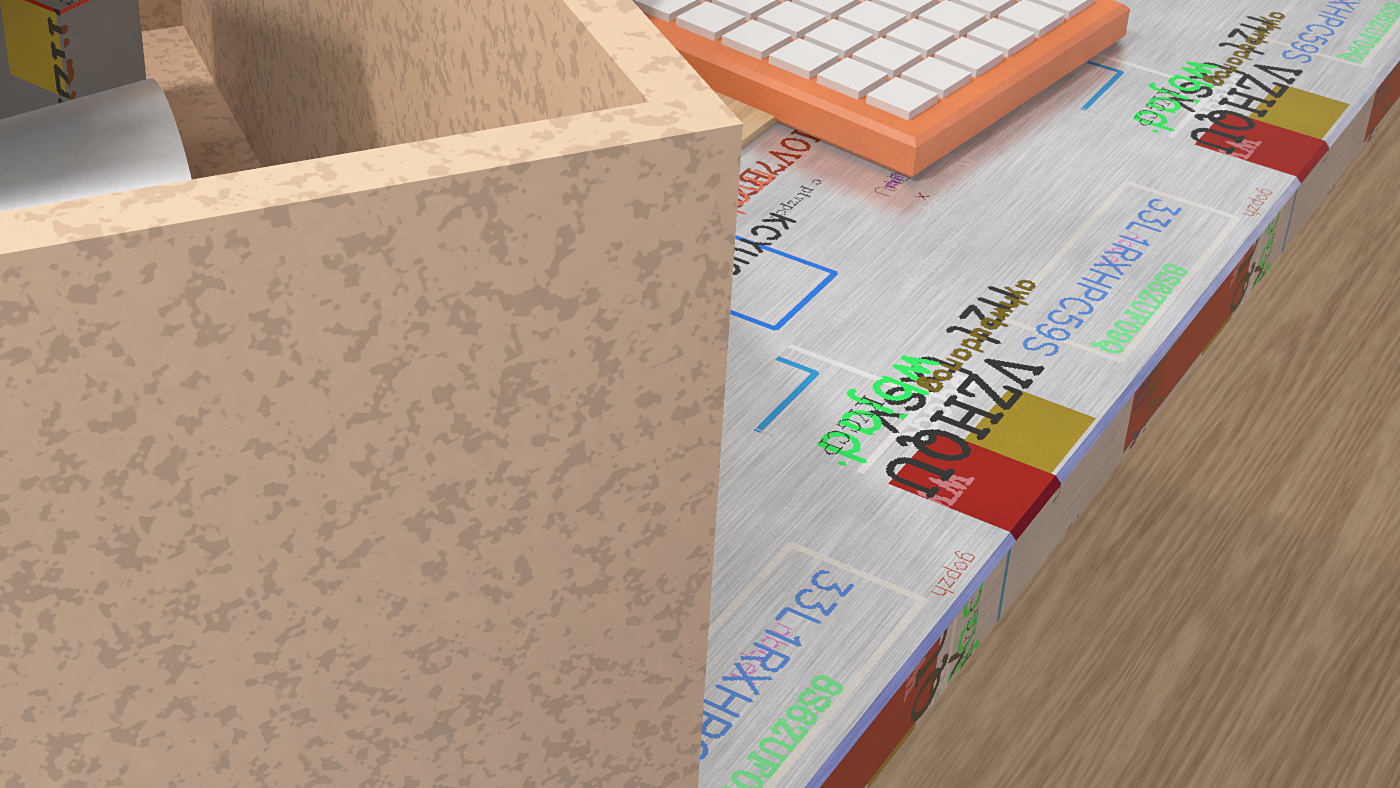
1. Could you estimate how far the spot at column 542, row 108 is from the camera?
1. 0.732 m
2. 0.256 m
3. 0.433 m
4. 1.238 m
3.
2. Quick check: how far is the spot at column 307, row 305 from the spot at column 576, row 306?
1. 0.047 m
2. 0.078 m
1.
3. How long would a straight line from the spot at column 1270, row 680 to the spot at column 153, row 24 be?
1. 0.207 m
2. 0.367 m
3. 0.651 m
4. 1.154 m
4.
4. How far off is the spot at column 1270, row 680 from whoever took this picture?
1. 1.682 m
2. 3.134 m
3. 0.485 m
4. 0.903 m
1.
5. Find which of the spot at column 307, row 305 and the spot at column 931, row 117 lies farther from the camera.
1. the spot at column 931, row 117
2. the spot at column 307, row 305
1.
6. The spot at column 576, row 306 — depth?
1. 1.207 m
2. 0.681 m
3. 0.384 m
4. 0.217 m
3.
